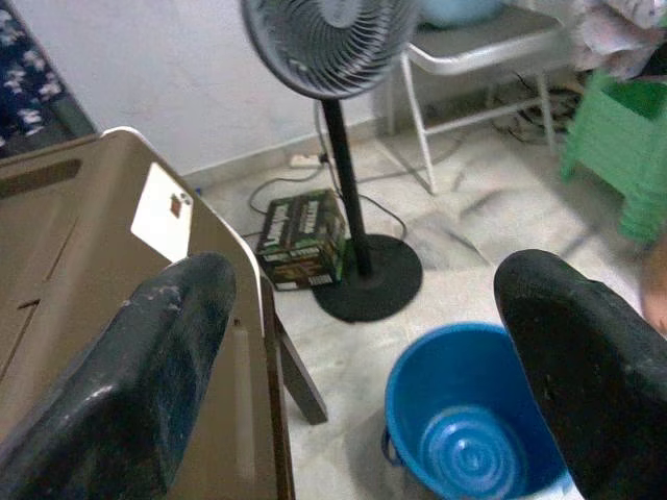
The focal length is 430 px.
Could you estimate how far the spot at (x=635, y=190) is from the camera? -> Around 97.2 centimetres.
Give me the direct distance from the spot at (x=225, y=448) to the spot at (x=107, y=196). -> Close to 18.7 centimetres.
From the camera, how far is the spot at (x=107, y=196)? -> I'd estimate 28.9 centimetres.
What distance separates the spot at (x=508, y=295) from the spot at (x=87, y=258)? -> Straight line: 23.5 centimetres.
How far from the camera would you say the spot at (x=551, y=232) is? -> Close to 107.5 centimetres.
